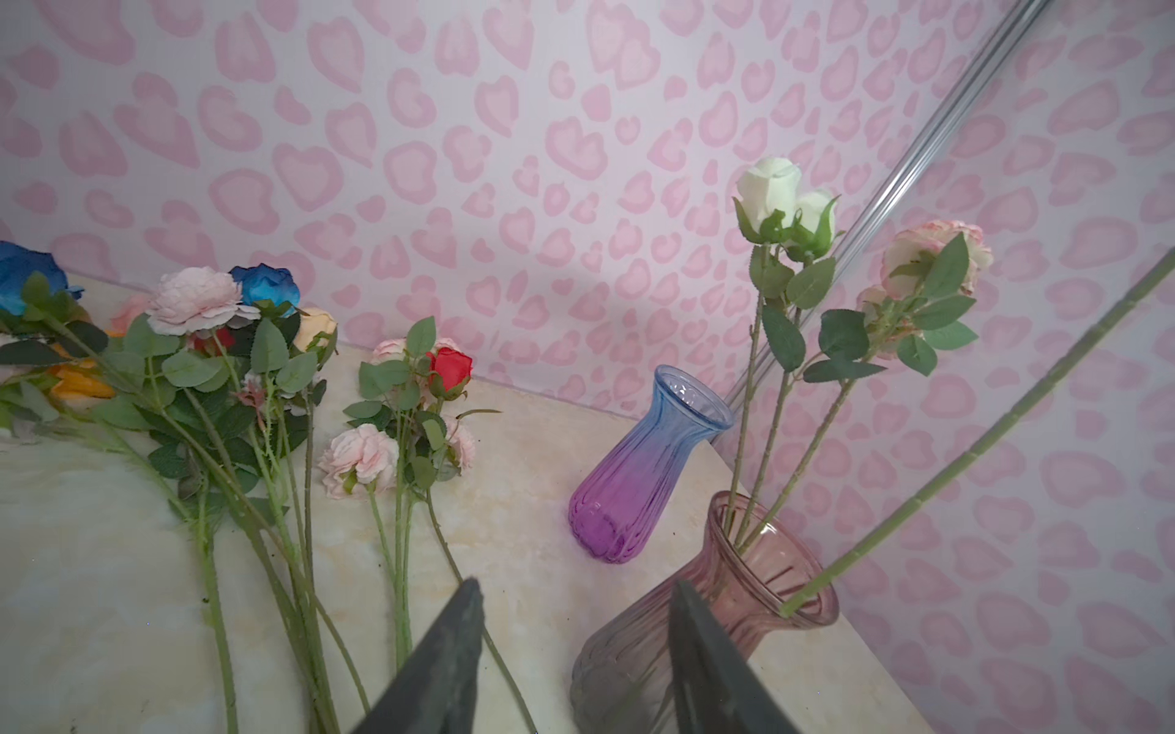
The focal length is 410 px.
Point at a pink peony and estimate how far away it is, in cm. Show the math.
Location: (197, 294)
Opposite edges: (192, 267), (206, 329)
Size in pixels = √((206 − 192)² + (329 − 267)²) = 64 px
Physical size ≈ 5.2 cm
Depth = focal length × physical size ÷ size in pixels = 410 × 5.2 ÷ 64 = 33.3 cm
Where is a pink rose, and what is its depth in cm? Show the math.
Location: (365, 452)
Opposite edges: (350, 429), (367, 485)
Size in pixels = √((367 − 350)² + (485 − 429)²) = 59 px
Physical size ≈ 5.3 cm
Depth = focal length × physical size ÷ size in pixels = 410 × 5.3 ÷ 59 = 36.8 cm
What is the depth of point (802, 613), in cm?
24.6
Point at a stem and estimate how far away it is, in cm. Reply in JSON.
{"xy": [438, 523], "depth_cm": 43.0}
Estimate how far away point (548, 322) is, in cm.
72.2
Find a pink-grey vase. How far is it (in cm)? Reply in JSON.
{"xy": [622, 694], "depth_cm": 31.7}
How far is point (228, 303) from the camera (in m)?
0.37
